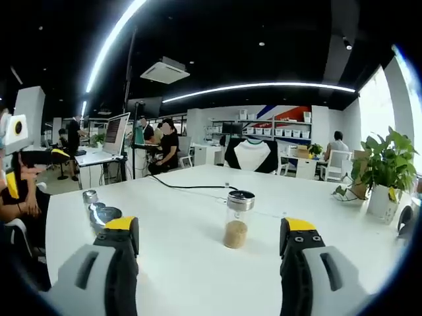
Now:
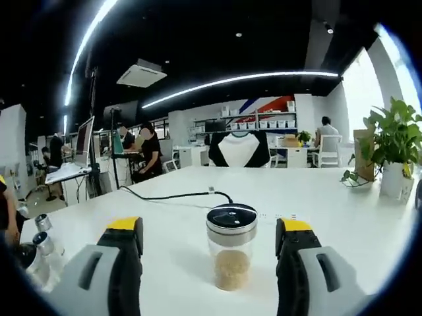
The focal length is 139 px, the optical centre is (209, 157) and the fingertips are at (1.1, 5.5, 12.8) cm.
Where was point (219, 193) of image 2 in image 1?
[232, 188]
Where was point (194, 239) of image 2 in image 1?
[209, 217]
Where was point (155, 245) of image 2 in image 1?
[178, 218]
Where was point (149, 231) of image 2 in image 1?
[173, 210]
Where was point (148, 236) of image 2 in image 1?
[172, 213]
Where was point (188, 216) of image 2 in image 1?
[206, 203]
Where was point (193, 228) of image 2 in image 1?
[209, 210]
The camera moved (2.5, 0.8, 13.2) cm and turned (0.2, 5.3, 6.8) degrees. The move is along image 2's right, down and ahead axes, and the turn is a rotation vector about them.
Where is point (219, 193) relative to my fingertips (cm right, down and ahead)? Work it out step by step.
In image 1: (232, 188)
Lens distortion: small
With the camera's turn undone = (232, 188) rotated by (-0.2, -5.3, -6.8) degrees = (222, 186)
Disparity in y = 186 − 193 = -7 px, too small to triangulate
Depth by eye ≈ 35.7 cm
Right of the camera ≈ 2.7 cm
Down from the camera ≈ 9.5 cm
From the fingertips = (right, down, depth) − fingertips = (2.7, 9.5, 35.7) − (1.1, 5.5, 12.8) = (1.6, 4.0, 22.9) cm
If I closed now, would that point be between the fingertips? no
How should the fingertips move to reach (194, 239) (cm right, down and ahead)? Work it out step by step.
In image 1: (209, 217)
Lens distortion: too large to triangulate
Depth by eye ≈ 25.2 cm
Right of the camera ≈ -3.1 cm
Down from the camera ≈ 17.3 cm
From the fingertips = (right, down, depth) − fingertips = (-3.1, 17.3, 25.2) − (1.1, 5.5, 12.8) = (-4.2, 11.8, 12.4) cm
If I closed now, would that point be between the fingertips? no
